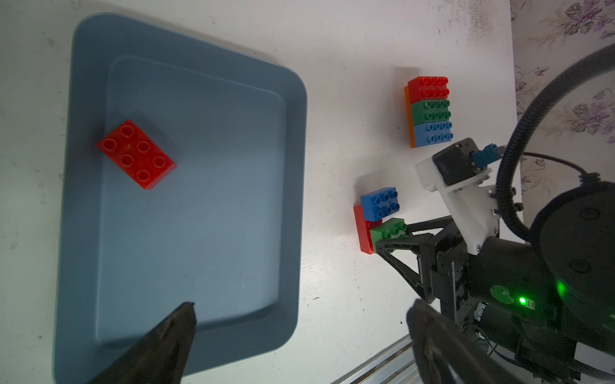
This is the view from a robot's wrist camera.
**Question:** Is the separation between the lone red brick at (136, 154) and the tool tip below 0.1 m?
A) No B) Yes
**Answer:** A) No

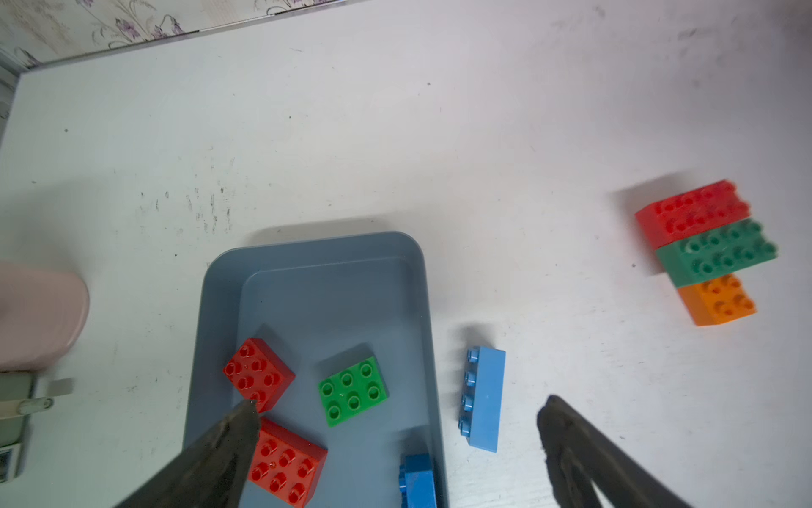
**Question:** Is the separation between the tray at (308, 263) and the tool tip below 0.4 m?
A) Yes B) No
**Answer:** A) Yes

